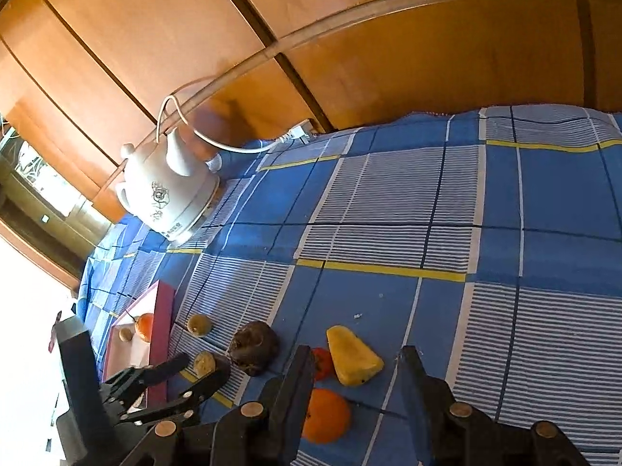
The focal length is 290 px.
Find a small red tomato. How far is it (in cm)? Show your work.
Pixel: (323, 360)
Edges: (321, 347), (324, 377)
Apparent span = sqrt((324 - 321)**2 + (377 - 347)**2) = 30 px
True span ~ 2.2 cm
Distance = focal length * true span / apparent span = 290 * 2.2 / 30 = 21.3 cm
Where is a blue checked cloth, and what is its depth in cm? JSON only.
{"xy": [557, 257], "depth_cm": 18.3}
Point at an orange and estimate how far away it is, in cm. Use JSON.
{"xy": [328, 417], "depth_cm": 17.2}
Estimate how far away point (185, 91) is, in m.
0.39
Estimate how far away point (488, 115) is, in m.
0.28
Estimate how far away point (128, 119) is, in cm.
47.7
